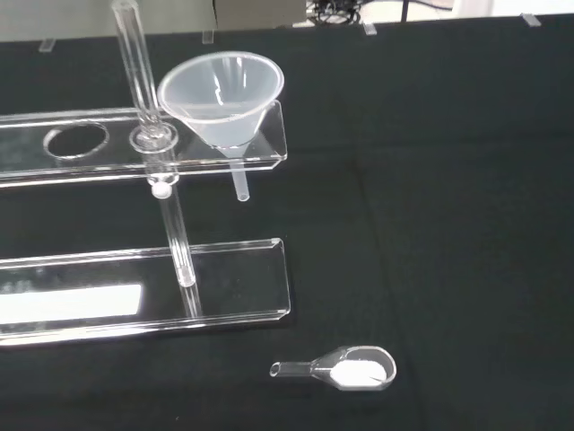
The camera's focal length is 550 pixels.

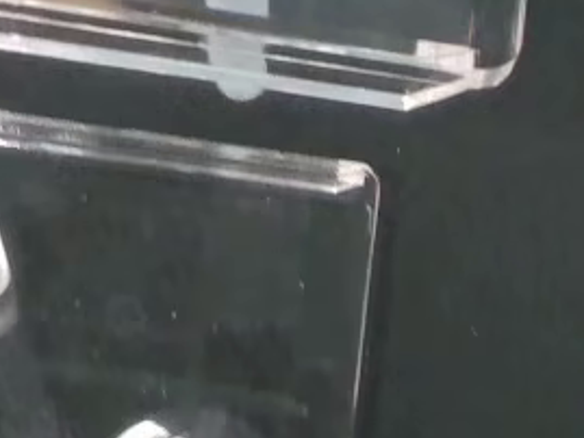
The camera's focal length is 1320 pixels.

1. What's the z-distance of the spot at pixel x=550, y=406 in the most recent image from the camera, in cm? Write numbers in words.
Thirty-four centimetres
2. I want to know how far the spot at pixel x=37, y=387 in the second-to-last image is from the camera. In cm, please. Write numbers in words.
Forty-seven centimetres
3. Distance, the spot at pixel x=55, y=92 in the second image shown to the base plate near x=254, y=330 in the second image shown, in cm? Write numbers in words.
Nine centimetres
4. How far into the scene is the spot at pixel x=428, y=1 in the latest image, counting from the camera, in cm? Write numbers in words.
Seventeen centimetres
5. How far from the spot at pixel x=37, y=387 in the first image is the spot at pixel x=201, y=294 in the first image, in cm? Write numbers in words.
Sixteen centimetres
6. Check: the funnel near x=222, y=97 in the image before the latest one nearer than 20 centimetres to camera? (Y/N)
N
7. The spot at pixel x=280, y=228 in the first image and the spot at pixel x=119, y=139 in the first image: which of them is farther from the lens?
The spot at pixel x=280, y=228 in the first image
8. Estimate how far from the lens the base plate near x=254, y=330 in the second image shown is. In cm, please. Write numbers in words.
Thirty-four centimetres
